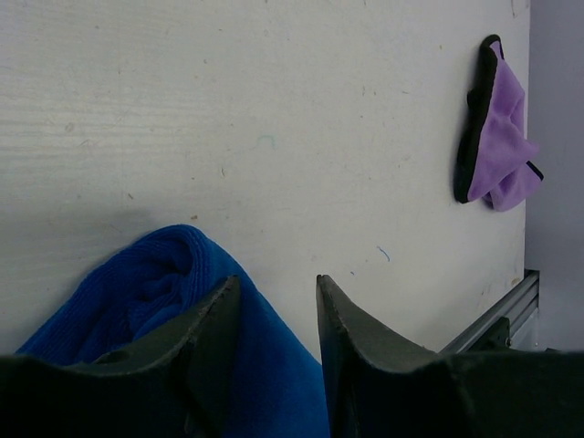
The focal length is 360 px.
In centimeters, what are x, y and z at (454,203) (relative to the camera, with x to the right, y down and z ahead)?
(17.7, -2.1, 40.0)

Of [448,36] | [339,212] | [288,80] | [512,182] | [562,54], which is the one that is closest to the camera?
[288,80]

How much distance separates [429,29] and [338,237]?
23.3 cm

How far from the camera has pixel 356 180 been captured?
0.274 m

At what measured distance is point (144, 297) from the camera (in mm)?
153

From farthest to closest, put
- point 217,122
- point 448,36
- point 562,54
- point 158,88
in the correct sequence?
1. point 562,54
2. point 448,36
3. point 217,122
4. point 158,88

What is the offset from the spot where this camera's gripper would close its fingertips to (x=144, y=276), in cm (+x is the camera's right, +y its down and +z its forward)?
(-5.9, 0.0, 0.7)

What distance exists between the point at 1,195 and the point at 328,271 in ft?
0.620

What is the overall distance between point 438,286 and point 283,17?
0.999ft

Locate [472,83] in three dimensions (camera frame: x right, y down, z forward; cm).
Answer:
(20.6, -16.4, 41.7)

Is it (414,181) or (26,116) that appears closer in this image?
(26,116)

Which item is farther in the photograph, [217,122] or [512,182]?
[512,182]

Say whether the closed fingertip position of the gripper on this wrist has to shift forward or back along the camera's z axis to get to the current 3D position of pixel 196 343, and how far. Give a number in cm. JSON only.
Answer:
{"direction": "back", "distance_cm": 6.7}

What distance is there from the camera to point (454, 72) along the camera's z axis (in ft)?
1.258

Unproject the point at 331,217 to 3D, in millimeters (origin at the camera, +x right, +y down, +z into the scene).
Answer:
(24, -3, 256)

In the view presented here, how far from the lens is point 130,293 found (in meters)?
0.151

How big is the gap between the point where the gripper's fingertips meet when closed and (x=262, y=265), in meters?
0.068

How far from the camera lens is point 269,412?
0.475ft

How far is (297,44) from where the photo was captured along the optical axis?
0.224 m

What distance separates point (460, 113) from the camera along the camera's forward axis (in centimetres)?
39.9

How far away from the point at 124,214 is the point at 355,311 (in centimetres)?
11.4

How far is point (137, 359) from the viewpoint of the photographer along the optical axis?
0.227 feet

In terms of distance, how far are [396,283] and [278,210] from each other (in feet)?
0.514

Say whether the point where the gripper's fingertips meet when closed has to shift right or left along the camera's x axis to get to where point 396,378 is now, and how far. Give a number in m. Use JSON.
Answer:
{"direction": "right", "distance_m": 0.020}

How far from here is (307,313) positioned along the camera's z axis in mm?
245

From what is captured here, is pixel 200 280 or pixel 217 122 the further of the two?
pixel 217 122

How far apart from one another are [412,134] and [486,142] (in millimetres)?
115
